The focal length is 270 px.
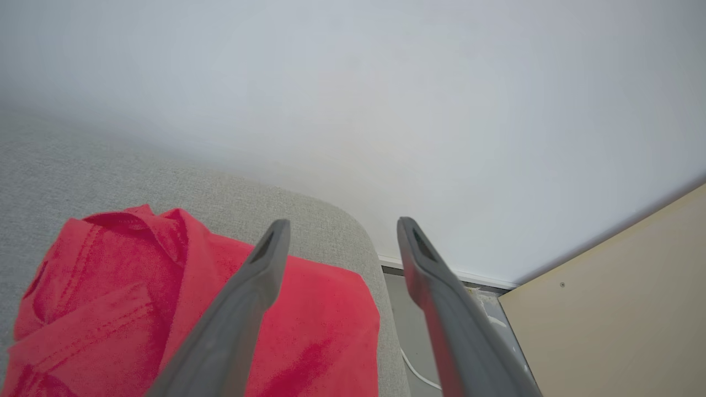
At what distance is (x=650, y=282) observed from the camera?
0.596 meters

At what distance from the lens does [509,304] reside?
90.4 centimetres

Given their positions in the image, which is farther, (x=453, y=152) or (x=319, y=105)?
(x=453, y=152)

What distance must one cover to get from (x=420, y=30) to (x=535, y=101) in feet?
0.859

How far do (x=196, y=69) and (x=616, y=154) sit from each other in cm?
84.0

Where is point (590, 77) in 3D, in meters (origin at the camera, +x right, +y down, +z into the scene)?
(0.404, -0.206, 0.441)

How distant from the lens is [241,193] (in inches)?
11.45

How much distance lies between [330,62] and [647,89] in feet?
1.967

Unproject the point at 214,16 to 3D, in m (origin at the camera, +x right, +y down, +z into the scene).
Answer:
(-0.154, -0.205, 0.295)

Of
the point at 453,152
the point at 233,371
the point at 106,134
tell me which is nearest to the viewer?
the point at 233,371

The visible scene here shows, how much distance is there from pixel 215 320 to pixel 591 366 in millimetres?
921

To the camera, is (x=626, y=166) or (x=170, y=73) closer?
(x=170, y=73)

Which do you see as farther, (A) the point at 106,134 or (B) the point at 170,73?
(A) the point at 106,134

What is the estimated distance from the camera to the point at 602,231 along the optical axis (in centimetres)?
80.7

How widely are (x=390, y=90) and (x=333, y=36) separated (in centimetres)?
11.3

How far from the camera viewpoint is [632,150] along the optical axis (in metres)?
0.584

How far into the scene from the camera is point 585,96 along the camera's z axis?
47.0cm

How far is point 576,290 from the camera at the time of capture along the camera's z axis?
742 mm

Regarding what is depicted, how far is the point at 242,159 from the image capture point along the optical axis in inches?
17.58

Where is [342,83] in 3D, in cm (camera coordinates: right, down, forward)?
(-1.4, -16.2, 38.0)

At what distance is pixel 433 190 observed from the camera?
1.945 feet

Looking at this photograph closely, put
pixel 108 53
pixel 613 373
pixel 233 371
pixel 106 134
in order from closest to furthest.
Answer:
1. pixel 233 371
2. pixel 108 53
3. pixel 106 134
4. pixel 613 373

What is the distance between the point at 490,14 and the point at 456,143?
0.209 meters
